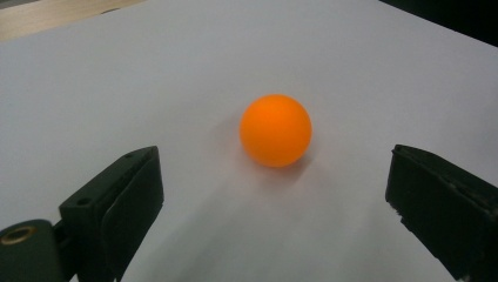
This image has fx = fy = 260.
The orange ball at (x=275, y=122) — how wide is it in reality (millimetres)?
38 millimetres

